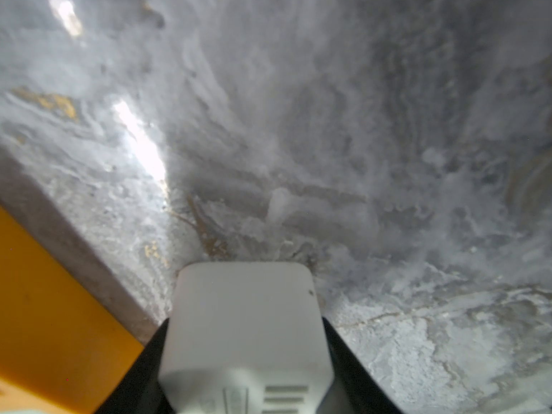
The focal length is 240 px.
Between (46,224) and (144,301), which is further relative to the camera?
(144,301)

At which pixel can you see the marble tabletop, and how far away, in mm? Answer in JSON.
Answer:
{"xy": [140, 144], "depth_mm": 52}

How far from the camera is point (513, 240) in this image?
0.267ft

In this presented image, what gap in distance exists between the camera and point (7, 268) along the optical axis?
0.055 metres

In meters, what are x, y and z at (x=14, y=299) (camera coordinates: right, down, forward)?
(-0.069, 0.023, 0.056)

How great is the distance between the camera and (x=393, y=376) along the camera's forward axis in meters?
0.142

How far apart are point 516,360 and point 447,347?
0.040 metres

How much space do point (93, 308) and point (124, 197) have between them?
5.0 centimetres

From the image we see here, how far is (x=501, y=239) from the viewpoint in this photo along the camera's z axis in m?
0.081

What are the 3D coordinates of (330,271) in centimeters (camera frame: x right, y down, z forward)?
(1.7, 2.0, 8.4)

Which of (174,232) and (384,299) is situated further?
(384,299)

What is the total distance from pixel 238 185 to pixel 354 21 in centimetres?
3.9

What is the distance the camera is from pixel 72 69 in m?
0.042

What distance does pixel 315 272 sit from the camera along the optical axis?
85 millimetres

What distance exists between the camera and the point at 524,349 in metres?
0.128

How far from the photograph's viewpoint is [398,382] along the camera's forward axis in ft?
0.487

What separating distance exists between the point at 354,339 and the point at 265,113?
0.344ft

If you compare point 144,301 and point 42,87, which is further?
point 144,301
